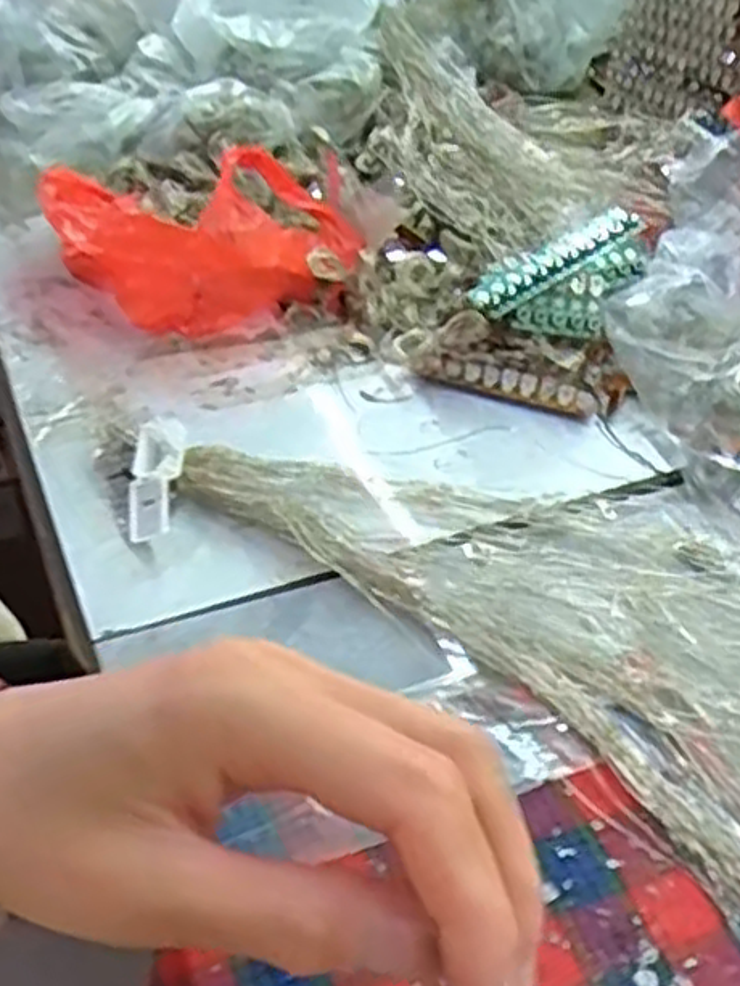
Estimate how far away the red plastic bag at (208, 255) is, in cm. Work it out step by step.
Edges: (62, 261), (356, 229)
Actual size ≈ 16.4 cm
Size in the image = sqrt((356 - 62)^2 + (261 - 229)^2) = 296 px
Focal length ≈ 1020 px
Distance from the camera = focal length * actual size / size in the image = 1020 * 16.4 / 296 = 56.5 cm
